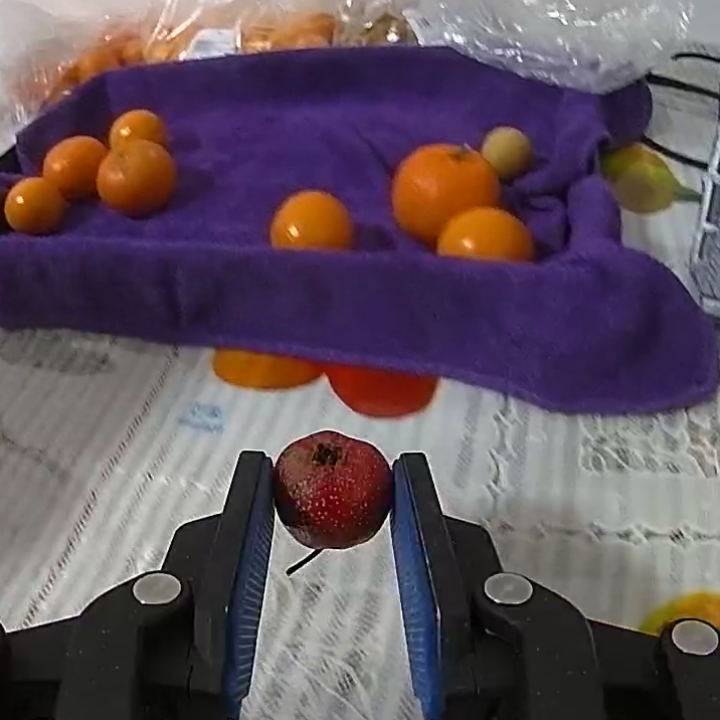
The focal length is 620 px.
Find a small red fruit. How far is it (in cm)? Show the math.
Location: (333, 484)
Opposite edges: (333, 430), (333, 548)
Size in the image = 548 - 430 = 118 px
Real size ≈ 2.3 cm
Distance from the camera = focal length · real size / size in the image = 620 · 2.3 / 118 = 12.1 cm
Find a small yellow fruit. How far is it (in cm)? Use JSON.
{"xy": [507, 148], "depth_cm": 26.3}
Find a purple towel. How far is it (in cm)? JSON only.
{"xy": [596, 325], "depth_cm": 16.9}
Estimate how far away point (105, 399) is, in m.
0.218
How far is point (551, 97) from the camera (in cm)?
28.3
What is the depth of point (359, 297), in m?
0.197
